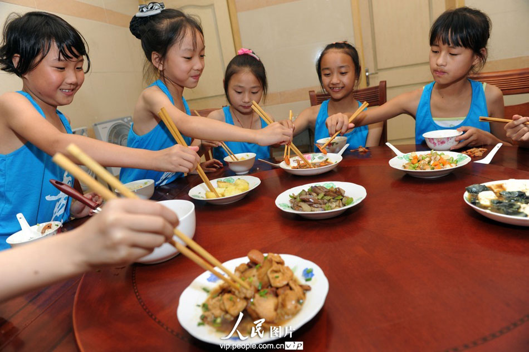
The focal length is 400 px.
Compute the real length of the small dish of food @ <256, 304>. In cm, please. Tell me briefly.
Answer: Somewhere around 20 centimetres.
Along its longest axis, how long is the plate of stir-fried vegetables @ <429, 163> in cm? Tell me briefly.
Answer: 19 centimetres.
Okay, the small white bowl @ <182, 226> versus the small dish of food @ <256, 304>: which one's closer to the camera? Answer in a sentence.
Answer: The small dish of food is closest.
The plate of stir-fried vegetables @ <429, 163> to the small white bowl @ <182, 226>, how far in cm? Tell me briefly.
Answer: Around 61 centimetres, point to point.
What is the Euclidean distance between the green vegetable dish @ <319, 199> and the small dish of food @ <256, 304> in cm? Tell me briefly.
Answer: roughly 34 centimetres
